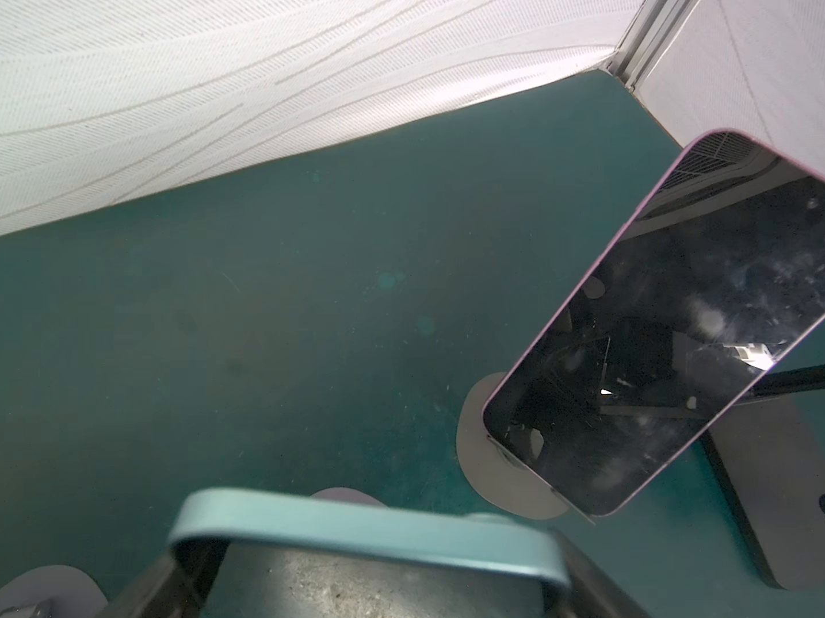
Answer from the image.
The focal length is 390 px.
Question: Which border of the image, left or right, is farther from the purple phone?
(a) right
(b) left
Answer: b

Question: Sorting detections by x descending, would the black stand at (812, 528) come after or before an object sitting exactly at the image centre?
(a) after
(b) before
Answer: b

